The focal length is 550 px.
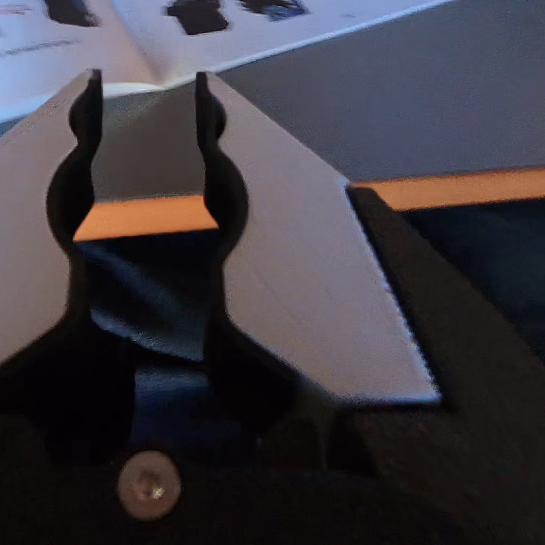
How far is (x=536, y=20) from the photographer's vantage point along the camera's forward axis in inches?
11.47

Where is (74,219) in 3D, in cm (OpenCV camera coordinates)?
(-3.6, -1.0, 9.7)

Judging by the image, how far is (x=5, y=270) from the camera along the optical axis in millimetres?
75

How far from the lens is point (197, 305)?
0.829ft

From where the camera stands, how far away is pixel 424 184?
0.773 feet

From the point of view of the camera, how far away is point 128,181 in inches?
7.65

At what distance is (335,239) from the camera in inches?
3.52

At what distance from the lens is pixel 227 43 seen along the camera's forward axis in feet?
0.750

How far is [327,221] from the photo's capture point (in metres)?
0.092

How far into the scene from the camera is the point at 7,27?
0.181 meters

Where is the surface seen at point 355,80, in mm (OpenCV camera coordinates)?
(37, -87, 243)
